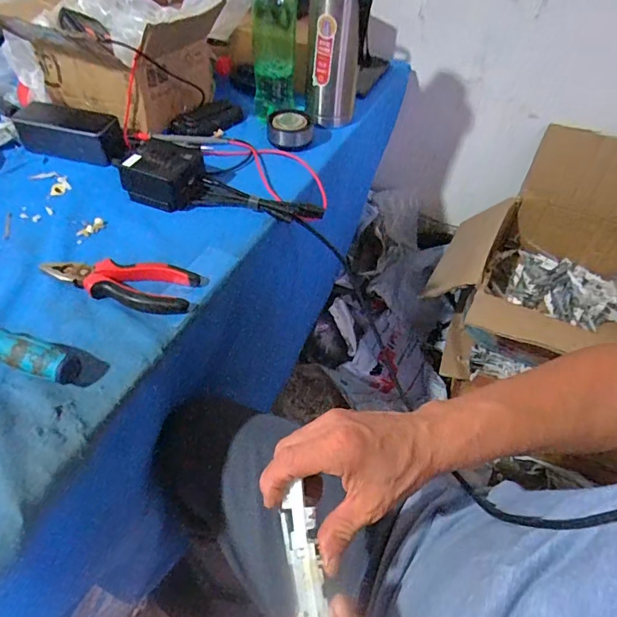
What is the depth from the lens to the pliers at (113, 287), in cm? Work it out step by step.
Edge pixels: (39, 266), (206, 283)
Actual size across the view ≈ 16.9 cm
Apparent size = √((206 − 39)² + (283 − 266)²) = 168 px
Focal length ≈ 460 px
Distance = focal length × actual size ÷ apparent size = 460 × 16.9 ÷ 168 = 46.3 cm
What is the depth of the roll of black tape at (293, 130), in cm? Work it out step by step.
Edge pixels: (266, 128), (313, 128)
Actual size across the view ≈ 6.9 cm
Apparent size = 313 − 266 = 47 px
Distance = focal length × actual size ÷ apparent size = 460 × 6.9 ÷ 47 = 67.5 cm
